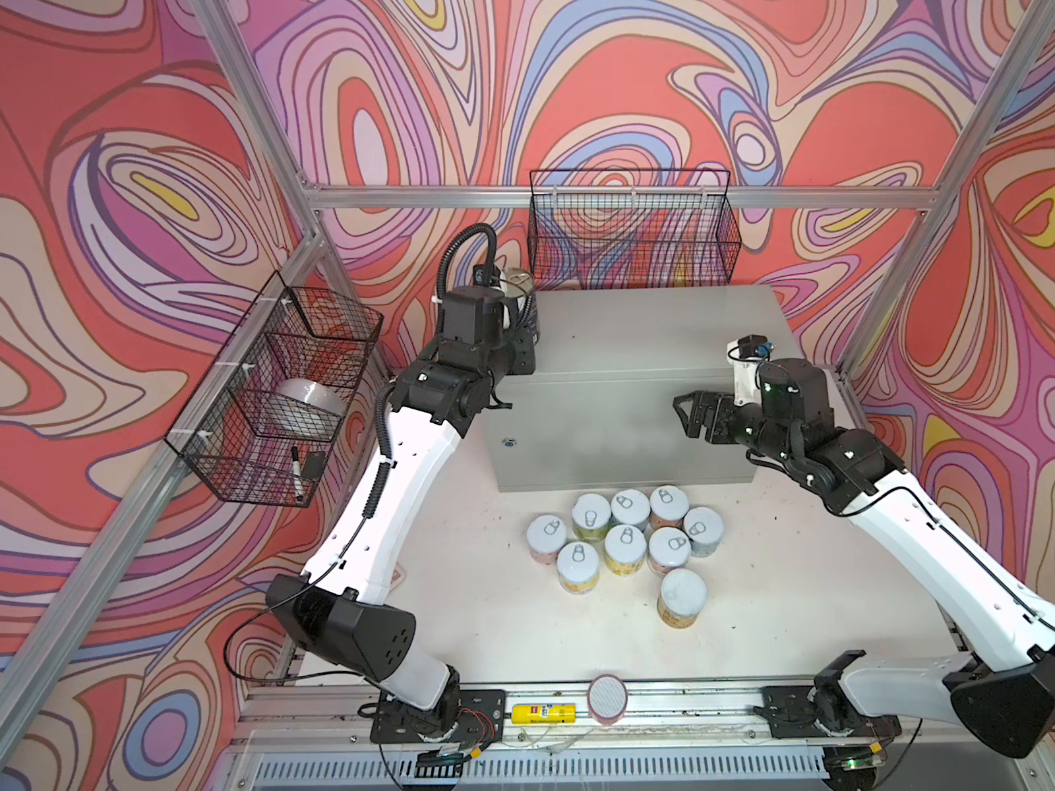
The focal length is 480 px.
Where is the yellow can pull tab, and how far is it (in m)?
(577, 565), 0.854 m
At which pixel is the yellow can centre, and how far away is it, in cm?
(625, 545), 87.4 cm
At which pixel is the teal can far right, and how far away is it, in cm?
(705, 527), 90.0 cm
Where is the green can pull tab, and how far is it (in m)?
(591, 513), 0.912 m
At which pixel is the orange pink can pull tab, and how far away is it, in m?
(666, 502), 0.930 m
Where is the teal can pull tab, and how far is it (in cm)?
(630, 505), 92.5 cm
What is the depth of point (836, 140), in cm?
86.7
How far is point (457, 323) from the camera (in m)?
0.521
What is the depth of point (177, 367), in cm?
65.0
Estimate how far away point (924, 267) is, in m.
0.997
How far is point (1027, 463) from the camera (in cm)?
74.8
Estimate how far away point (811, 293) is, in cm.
112.6
